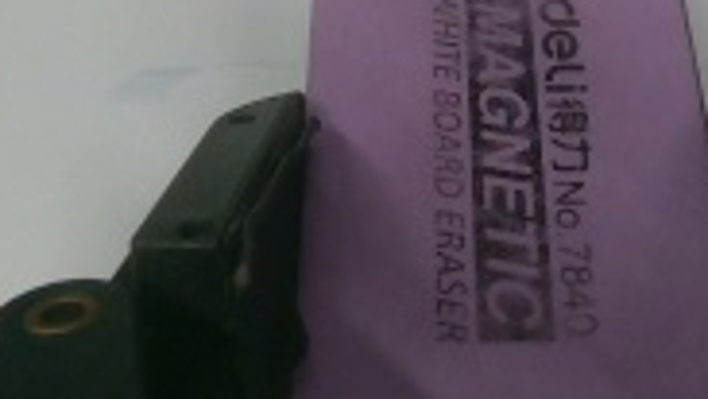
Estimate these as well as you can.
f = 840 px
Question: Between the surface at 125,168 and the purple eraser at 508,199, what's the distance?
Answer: 3.0 in.

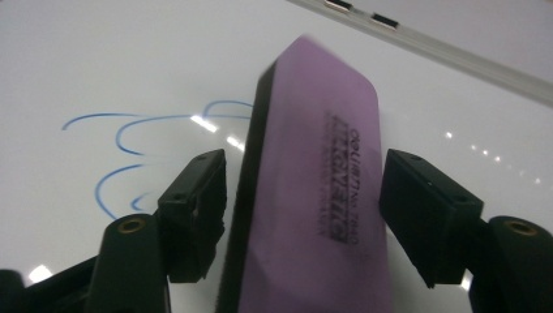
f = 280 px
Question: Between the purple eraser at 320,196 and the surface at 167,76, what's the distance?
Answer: 4.9 in.

